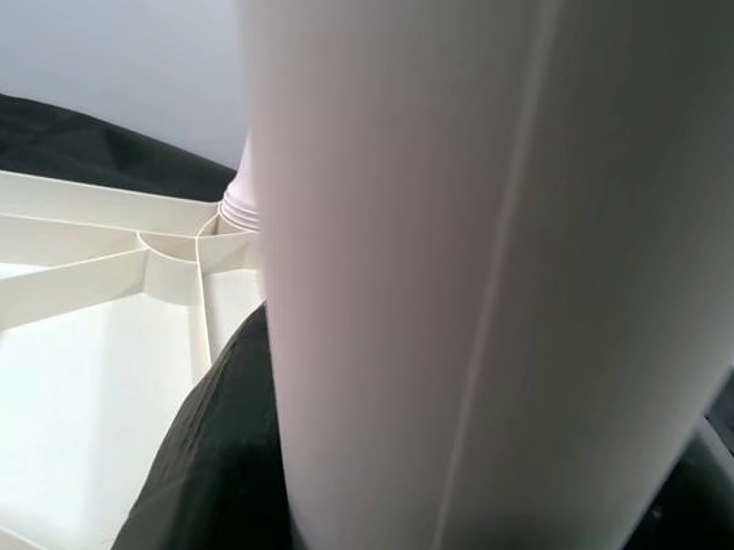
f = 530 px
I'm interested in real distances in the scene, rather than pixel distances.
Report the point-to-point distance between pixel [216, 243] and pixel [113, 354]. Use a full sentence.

Measured in 3D, the distance from pixel [216, 243] to pixel [113, 354] is 13.2 centimeters.

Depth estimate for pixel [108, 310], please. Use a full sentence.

From where the picture was taken, pixel [108, 310] is about 36.4 centimeters away.

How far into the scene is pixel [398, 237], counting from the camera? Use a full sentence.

Looking through the camera, pixel [398, 237] is about 4.7 centimeters away.

